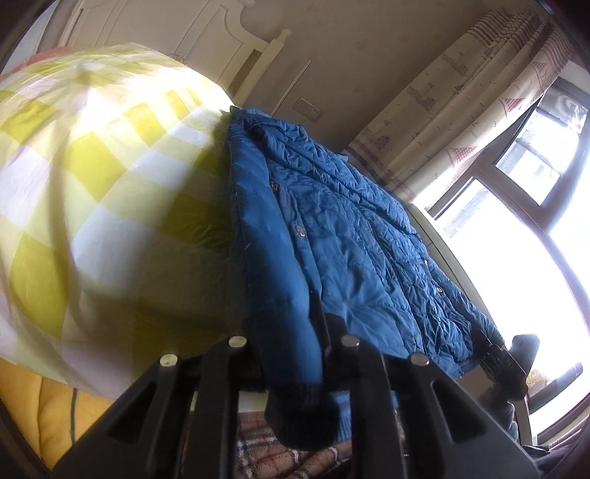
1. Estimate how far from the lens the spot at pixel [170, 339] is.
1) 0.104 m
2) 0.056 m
1) 0.104 m
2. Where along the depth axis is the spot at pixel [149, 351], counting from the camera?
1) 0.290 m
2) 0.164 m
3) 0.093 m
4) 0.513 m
3) 0.093 m
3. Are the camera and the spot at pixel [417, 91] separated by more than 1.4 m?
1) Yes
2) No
2) No
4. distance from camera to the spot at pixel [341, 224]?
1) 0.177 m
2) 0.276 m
2) 0.276 m
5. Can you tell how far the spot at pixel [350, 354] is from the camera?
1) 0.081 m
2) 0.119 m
1) 0.081 m
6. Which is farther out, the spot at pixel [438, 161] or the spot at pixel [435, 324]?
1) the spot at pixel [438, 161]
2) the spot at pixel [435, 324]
1) the spot at pixel [438, 161]
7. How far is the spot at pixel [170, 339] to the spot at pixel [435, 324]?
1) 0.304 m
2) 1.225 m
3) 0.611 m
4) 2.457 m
1) 0.304 m
